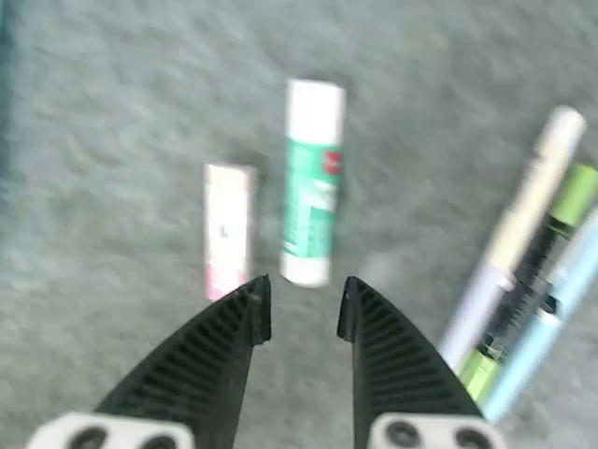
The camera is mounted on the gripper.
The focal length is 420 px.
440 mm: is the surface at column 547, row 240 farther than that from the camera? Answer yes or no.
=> No
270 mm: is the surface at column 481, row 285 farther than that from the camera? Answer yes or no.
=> No
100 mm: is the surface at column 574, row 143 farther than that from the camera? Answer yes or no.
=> Yes
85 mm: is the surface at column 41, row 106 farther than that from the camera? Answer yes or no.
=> Yes
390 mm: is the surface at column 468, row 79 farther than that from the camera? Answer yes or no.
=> No
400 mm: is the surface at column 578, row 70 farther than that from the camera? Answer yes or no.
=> No
